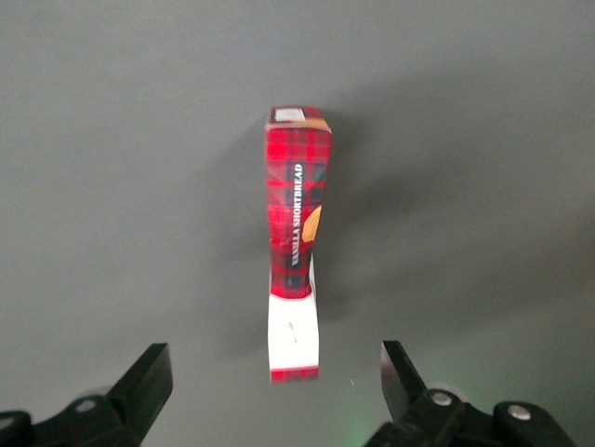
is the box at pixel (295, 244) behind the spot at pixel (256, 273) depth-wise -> no
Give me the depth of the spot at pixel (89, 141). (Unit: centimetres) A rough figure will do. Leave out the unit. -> 31
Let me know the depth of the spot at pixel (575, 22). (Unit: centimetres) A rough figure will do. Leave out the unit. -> 30
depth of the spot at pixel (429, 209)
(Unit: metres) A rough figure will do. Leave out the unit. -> 0.36
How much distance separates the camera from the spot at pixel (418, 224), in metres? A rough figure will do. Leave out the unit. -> 0.37
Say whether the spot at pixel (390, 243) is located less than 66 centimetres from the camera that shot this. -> yes
